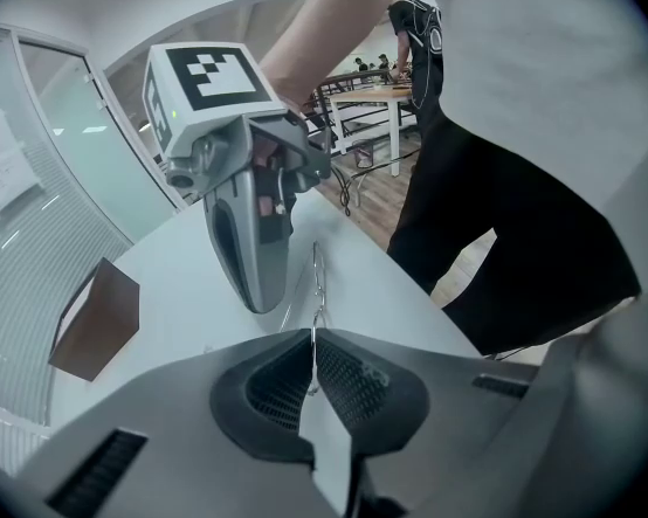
1. Does the point at <260, 290> fall at a range of less than 9.7 inches from the camera? Write 1 for yes and 0 for no.
1
2. Does the point at <259, 248> fall at a range of less than 2 inches from the camera? Write 1 for yes and 0 for no.
0
3. Does the point at <384, 242> fall at a range of less than 30 inches from the camera? Write 1 for yes and 0 for no.
0
4. Does the point at <345, 237> fall at a range of less than 20 inches from the camera? Write 1 for yes and 0 for no.
1
5. Does the point at <427, 337> fall at a range of less than 2.4 inches from the camera? Write 1 for yes and 0 for no.
0
